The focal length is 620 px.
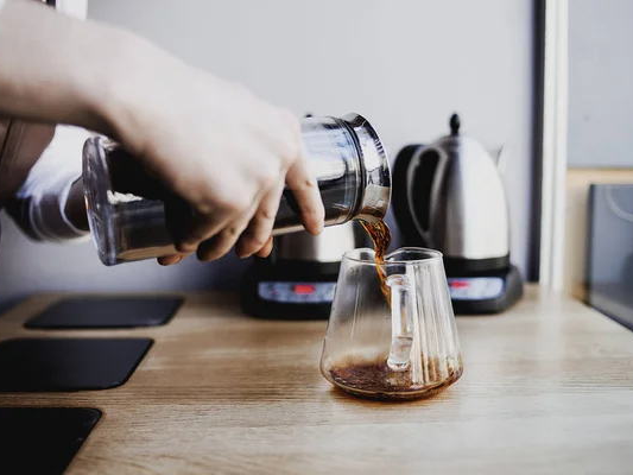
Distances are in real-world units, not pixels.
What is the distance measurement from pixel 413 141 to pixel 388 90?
4.3 inches

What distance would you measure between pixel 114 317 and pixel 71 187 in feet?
0.73

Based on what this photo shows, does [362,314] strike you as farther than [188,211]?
Yes

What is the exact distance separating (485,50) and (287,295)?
62cm

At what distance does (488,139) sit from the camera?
1.22 metres

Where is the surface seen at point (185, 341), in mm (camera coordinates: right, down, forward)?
(-189, 151, 903)

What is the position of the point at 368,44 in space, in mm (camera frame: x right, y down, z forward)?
(100, -370, 1194)

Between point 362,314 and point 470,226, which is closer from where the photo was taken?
point 362,314

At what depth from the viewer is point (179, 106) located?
470mm

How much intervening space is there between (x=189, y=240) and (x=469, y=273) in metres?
0.59

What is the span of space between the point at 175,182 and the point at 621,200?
86cm

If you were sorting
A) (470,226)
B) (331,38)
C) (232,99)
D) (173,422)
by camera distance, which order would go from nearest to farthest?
(232,99) → (173,422) → (470,226) → (331,38)

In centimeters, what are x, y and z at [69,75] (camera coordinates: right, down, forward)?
(-17, -11, 44)

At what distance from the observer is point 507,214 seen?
1.03 metres

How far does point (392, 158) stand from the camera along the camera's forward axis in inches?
47.6

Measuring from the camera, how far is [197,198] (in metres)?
0.49

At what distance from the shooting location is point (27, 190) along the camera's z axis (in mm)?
1066

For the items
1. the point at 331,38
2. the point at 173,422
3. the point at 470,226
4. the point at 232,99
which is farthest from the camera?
the point at 331,38

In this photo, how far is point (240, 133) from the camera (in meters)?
0.49

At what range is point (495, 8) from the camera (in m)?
1.19

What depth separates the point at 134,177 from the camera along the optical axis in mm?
545

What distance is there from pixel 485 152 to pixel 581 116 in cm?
27

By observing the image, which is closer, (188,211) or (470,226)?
(188,211)
